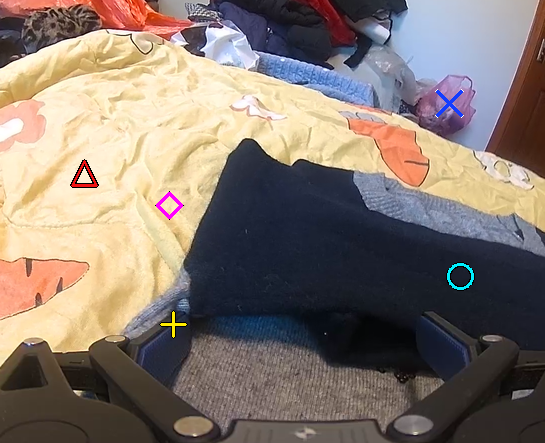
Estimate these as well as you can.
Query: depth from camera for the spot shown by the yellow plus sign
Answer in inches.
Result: Close to 4.9 inches.
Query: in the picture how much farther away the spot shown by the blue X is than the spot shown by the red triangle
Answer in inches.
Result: Just about 57.8 inches.
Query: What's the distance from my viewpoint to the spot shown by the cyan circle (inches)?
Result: Depth: 8.0 inches.
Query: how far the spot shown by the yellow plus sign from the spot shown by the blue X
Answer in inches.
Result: Around 76.7 inches.
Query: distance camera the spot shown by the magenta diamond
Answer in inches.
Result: About 9.1 inches.
